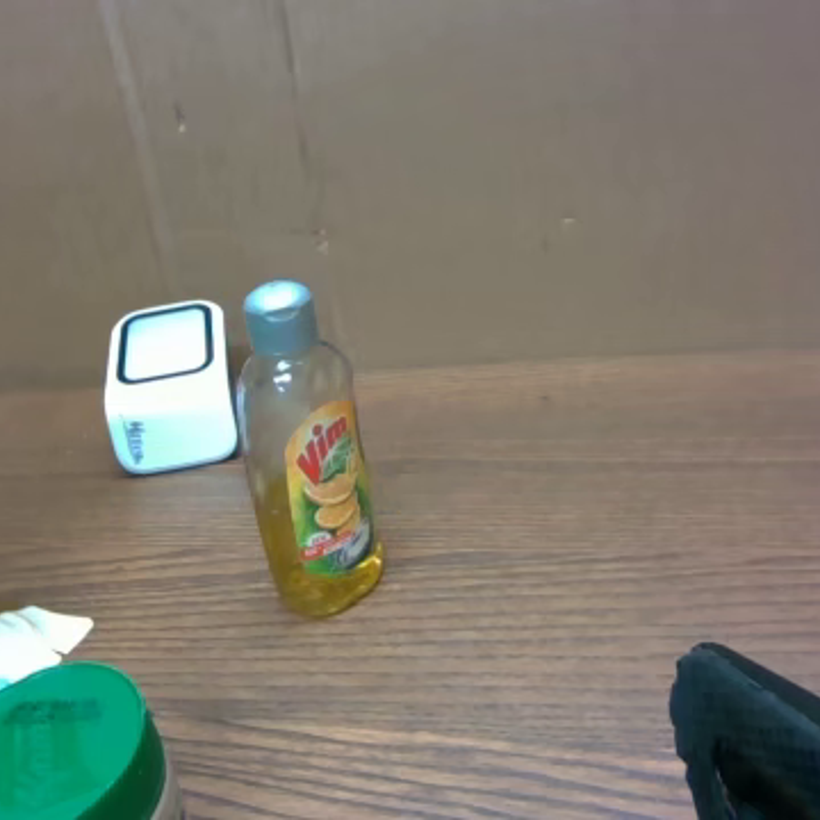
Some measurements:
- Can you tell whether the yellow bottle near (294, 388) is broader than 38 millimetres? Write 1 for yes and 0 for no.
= 1
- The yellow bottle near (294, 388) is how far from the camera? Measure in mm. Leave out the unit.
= 330
